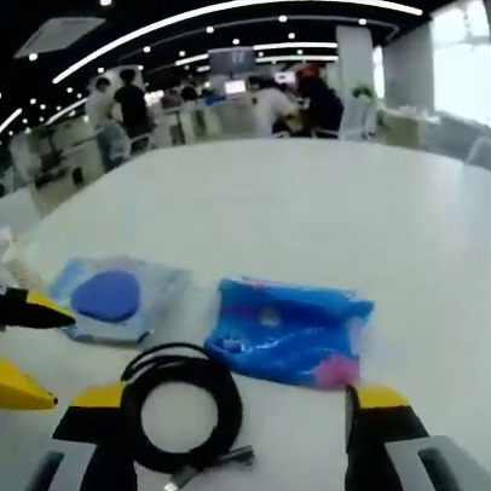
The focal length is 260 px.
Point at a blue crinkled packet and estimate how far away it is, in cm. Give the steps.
Pixel: (289, 330)
Endpoints: (277, 383), (297, 285)
Size in the image = √((297 - 277)² + (383 - 285)²) = 100 px
Real size ≈ 8.3 cm
Depth = focal length · real size / size in the image = 260 · 8.3 / 100 = 21.6 cm
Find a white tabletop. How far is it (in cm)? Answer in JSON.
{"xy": [425, 232], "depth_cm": 31.7}
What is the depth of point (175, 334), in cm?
24.3
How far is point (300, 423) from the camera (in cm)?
16.1
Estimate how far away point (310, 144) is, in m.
0.796
